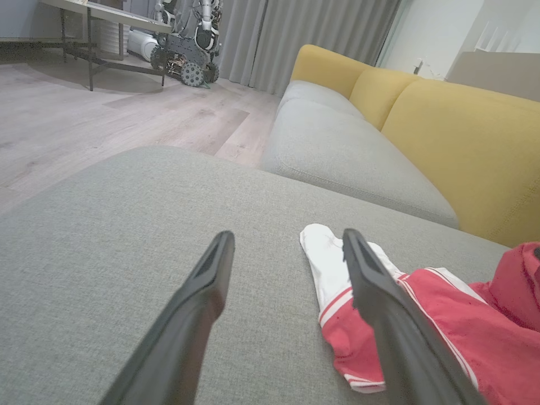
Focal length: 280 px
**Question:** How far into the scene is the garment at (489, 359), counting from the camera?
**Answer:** Around 21.9 cm.

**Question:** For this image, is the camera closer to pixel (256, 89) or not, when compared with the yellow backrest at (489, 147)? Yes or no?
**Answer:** No.

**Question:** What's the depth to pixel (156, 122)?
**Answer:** Around 160.9 cm.

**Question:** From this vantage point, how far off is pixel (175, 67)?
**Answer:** Around 266.9 cm.

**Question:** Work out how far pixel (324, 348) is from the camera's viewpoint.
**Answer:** Around 22.4 cm.

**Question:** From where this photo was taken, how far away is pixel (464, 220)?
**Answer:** Around 74.8 cm.

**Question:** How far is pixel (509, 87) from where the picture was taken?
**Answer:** Around 112.9 cm.

